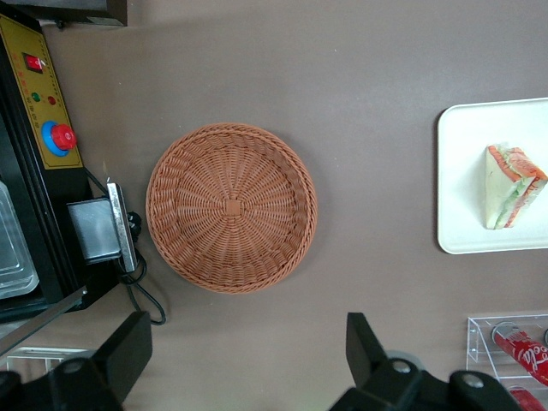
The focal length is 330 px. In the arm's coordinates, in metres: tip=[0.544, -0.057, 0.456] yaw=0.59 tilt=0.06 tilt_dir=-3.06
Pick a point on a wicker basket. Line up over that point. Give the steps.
Wicker basket: at (233, 205)
Where the gripper would land: (280, 205)
Gap right in the image ≈ -0.084 m
Gap up in the image ≈ 0.000 m
Image right, in the arm's axes = (cos(yaw), sin(yaw)) = (cos(0.59), sin(0.59)) = (0.831, 0.556)
Image up, in the arm's axes = (-sin(yaw), cos(yaw)) = (-0.556, 0.831)
Move = gap right × image right + gap up × image up = -0.084 × (0.831, 0.556) + 0.000 × (-0.556, 0.831) = (-0.070, -0.047) m
New position = tip + move = (0.544, -0.057) + (-0.070, -0.047) = (0.474, -0.104) m
Distance to move = √((-0.070)² + (-0.047)²) = 0.084 m
Lined up before the move (within 0.02 m)? 0.084 ≥ 0.02, so no
